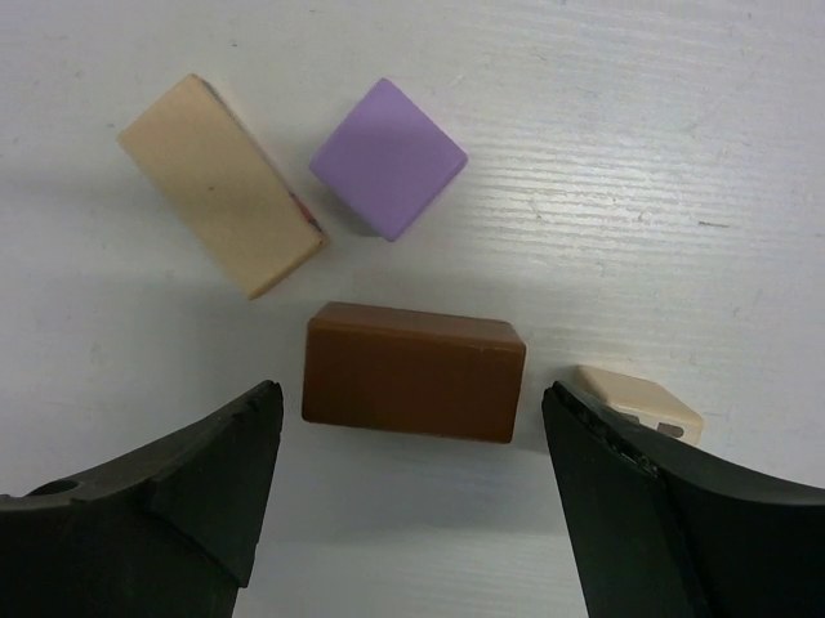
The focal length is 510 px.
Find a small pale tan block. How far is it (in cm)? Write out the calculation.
Location: (632, 398)
Opposite edges: (569, 374), (702, 425)
Apparent size = sqrt((702 - 569)**2 + (425 - 374)**2) = 142 px
Actual size ~ 4.1 cm
Distance from the camera = focal length * actual size / apparent size = 510 * 4.1 / 142 = 14.7 cm
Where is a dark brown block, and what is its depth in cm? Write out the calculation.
Location: (413, 371)
Opposite edges: (306, 360), (521, 384)
Apparent size = sqrt((521 - 306)**2 + (384 - 360)**2) = 216 px
Actual size ~ 5.9 cm
Distance from the camera = focal length * actual size / apparent size = 510 * 5.9 / 216 = 13.9 cm
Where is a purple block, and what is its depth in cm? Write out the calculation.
Location: (388, 157)
Opposite edges: (343, 120), (431, 201)
Apparent size = sqrt((431 - 343)**2 + (201 - 120)**2) = 120 px
Actual size ~ 2.9 cm
Distance from the camera = focal length * actual size / apparent size = 510 * 2.9 / 120 = 12.3 cm
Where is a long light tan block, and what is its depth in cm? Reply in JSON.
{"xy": [221, 184], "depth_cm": 14.3}
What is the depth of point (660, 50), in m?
0.147
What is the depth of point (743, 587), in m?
0.061
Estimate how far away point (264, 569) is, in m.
0.184
